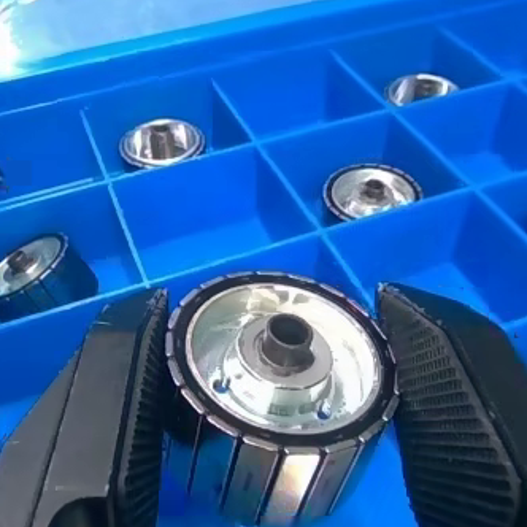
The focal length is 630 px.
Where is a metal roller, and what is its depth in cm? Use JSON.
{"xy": [278, 362], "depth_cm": 8.5}
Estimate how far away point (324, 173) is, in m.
0.23
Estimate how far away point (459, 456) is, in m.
0.07
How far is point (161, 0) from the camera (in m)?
0.42
